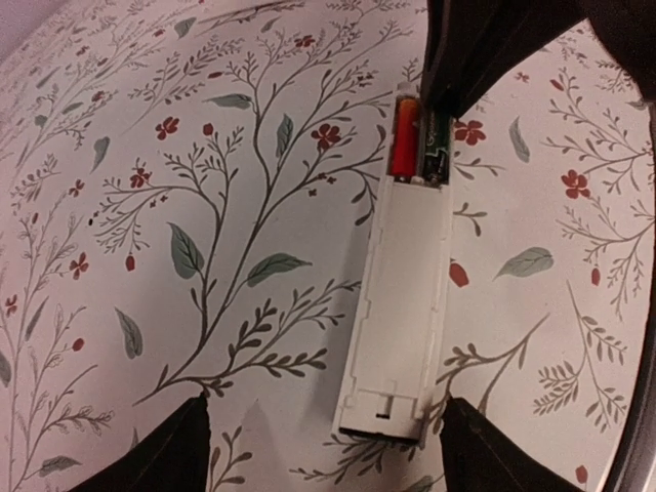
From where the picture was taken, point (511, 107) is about 169 mm away.
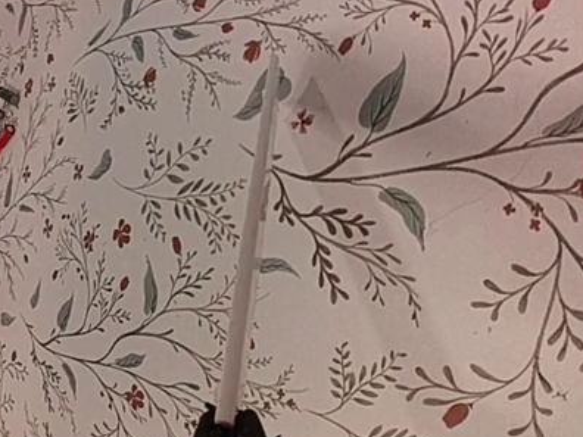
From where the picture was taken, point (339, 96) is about 205 mm away.
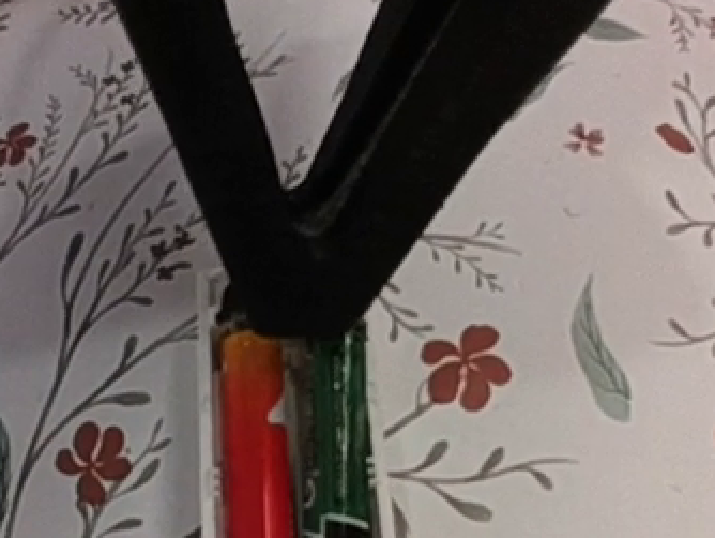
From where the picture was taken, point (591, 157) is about 170 mm away.
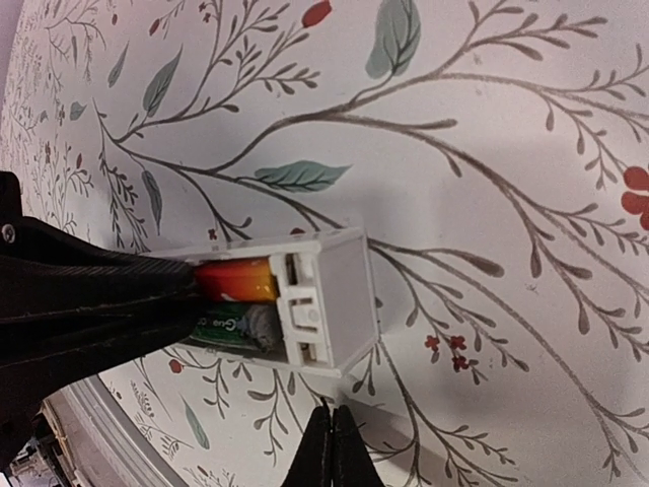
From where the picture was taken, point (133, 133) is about 129 mm away.
